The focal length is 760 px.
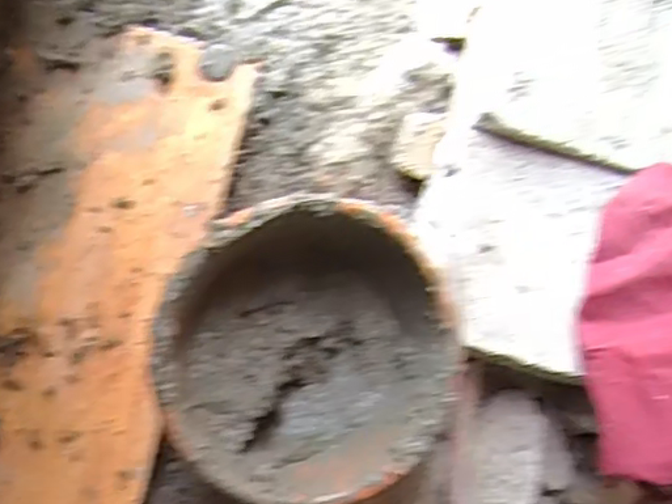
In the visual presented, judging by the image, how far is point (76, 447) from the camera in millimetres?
693

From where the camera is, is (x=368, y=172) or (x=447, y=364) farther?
(x=368, y=172)

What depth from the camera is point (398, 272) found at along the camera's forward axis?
2.299 ft

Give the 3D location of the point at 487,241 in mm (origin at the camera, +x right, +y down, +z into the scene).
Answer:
(139, -9, 718)

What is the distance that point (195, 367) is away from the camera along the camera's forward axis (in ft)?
2.11

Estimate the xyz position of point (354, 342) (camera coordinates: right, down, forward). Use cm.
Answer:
(1.7, 8.5, 71.5)

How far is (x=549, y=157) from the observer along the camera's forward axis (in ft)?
2.43

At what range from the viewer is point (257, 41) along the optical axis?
81.4 centimetres

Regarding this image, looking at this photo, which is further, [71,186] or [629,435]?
[71,186]

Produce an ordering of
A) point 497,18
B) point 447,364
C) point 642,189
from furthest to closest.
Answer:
point 497,18, point 642,189, point 447,364

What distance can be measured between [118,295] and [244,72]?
0.25 m

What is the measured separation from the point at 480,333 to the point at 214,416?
0.26 meters

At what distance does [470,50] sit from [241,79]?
9.20 inches

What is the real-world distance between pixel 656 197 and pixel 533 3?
0.23 metres

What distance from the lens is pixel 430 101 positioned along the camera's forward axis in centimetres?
81.0

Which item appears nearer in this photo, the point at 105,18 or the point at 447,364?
the point at 447,364

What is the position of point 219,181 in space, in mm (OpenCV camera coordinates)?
(-112, -68, 731)

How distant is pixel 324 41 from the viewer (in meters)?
0.82

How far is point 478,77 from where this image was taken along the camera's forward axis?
770 millimetres

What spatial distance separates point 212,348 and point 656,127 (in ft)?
1.52

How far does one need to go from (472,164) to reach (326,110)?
0.17 m

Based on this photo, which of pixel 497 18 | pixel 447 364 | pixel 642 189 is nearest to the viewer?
pixel 447 364

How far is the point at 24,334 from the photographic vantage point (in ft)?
2.31
